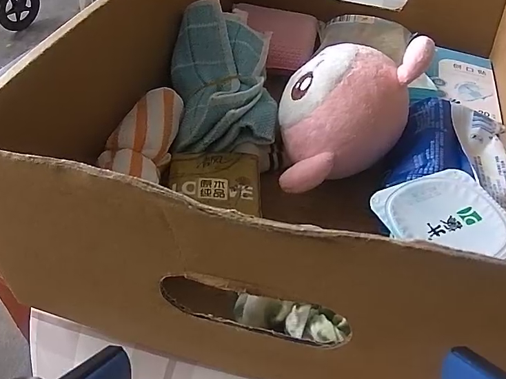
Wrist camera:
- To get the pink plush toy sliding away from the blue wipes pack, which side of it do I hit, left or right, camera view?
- right
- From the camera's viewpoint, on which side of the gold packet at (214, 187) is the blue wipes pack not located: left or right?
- left
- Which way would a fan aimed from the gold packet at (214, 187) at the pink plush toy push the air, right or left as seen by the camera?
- right
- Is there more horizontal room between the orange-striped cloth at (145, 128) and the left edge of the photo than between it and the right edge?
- no
